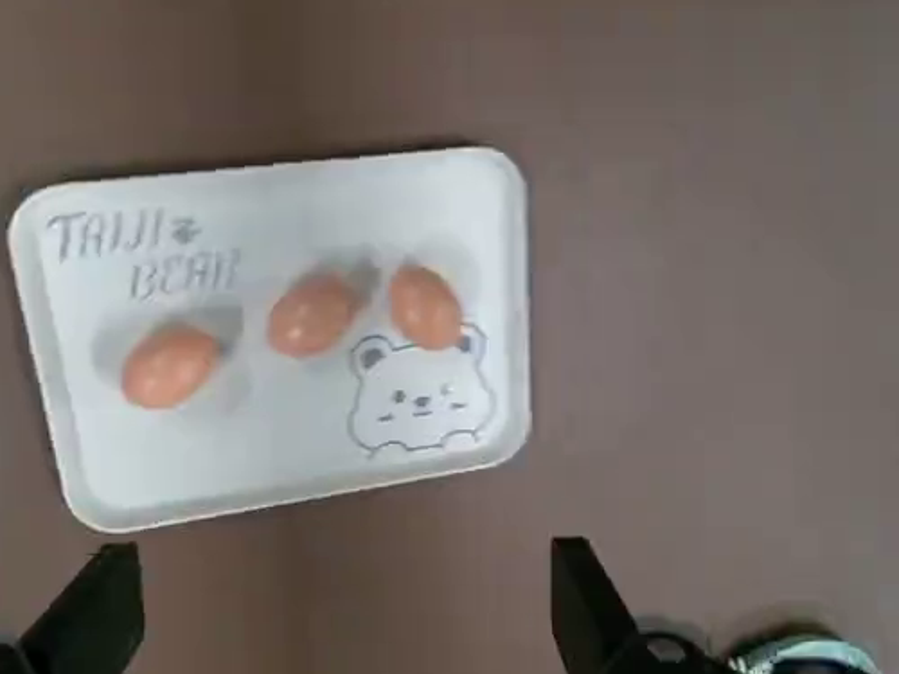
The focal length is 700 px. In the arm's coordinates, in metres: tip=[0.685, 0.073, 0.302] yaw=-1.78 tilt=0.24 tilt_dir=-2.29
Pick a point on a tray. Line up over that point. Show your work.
Tray: pixel (85, 461)
Going straight down, the gripper lands at: (281, 282)
Error right in the image: about -0.127 m
Error up in the image: about -0.109 m
Image right, in the arm's axes = (cos(yaw), sin(yaw)) = (cos(-1.78), sin(-1.78)) = (-0.208, -0.978)
Image up, in the arm's axes = (-sin(yaw), cos(yaw)) = (0.978, -0.208)
Move = error right * image right + error up * image up = -0.127 * (-0.208, -0.978) + (-0.109) * (0.978, -0.208) = (-0.080, 0.147) m
Target = tip + move = (0.685, 0.073) + (-0.080, 0.147) = (0.605, 0.220) m
Length of the move = sqrt((-0.080)^2 + 0.147^2) = 0.167 m
Lined up before moving (within 0.02 m)? 0.167 >= 0.02, so no
